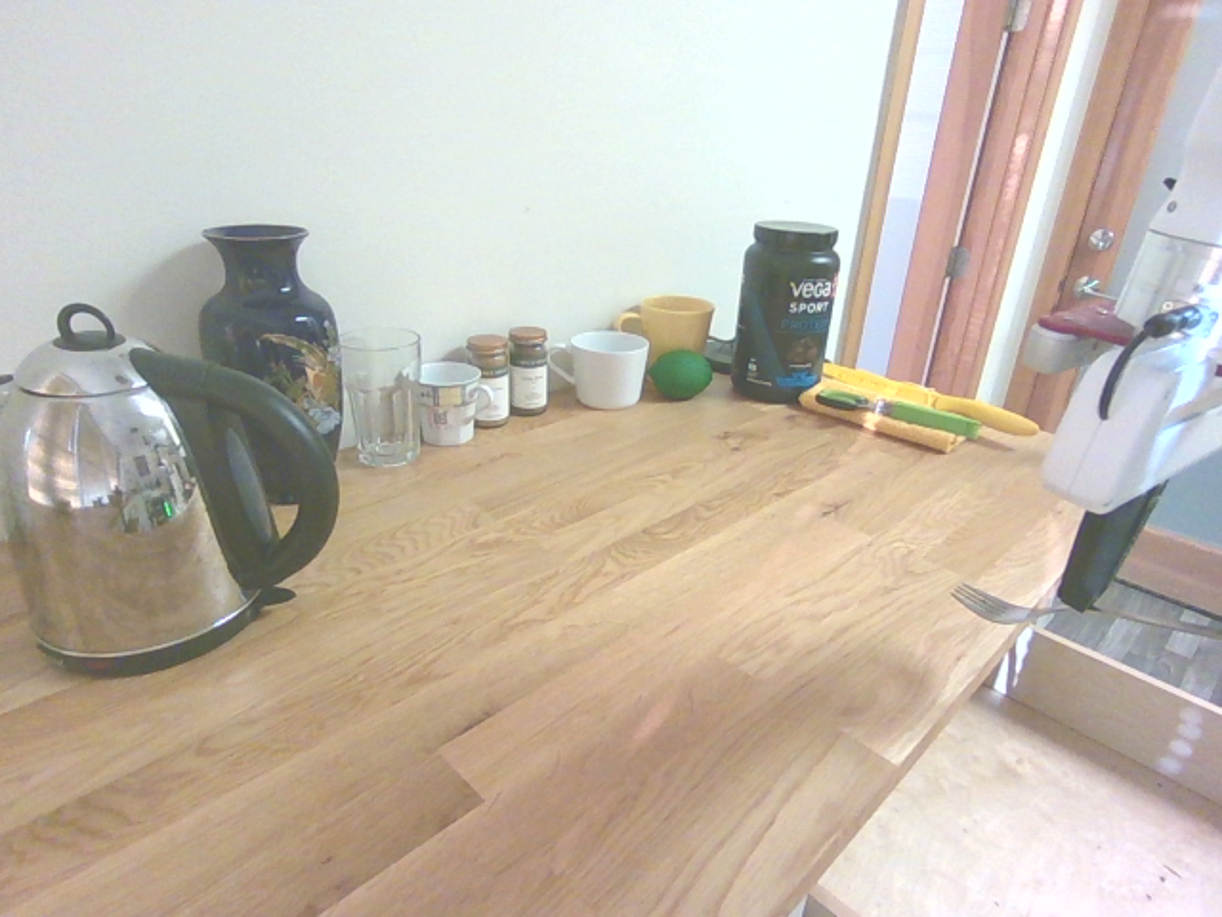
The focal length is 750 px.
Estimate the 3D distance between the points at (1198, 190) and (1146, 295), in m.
0.05
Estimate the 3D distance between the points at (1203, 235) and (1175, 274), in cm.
2.0
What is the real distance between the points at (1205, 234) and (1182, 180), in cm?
3.6
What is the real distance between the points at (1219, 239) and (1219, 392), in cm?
9.4
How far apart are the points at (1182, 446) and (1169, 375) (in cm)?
7.6
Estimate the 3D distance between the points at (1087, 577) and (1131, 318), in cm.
16.1
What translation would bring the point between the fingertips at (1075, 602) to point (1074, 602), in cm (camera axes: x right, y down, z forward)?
-0.5, -0.1, -0.6
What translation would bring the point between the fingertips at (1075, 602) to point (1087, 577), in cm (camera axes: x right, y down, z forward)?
-0.5, -1.9, -1.9
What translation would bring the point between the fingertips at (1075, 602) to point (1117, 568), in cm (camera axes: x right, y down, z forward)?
1.3, -2.5, -2.0
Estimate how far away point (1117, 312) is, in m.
0.41
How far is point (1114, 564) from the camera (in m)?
0.44
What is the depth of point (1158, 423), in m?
0.35
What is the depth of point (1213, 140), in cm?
34.8
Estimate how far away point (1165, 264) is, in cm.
37.0
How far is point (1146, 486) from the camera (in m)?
0.38
